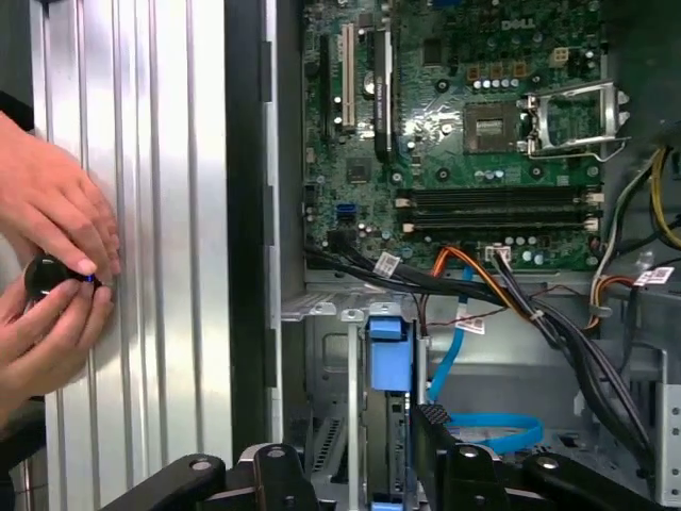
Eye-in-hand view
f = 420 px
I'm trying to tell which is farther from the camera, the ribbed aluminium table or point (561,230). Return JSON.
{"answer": "ribbed aluminium table"}
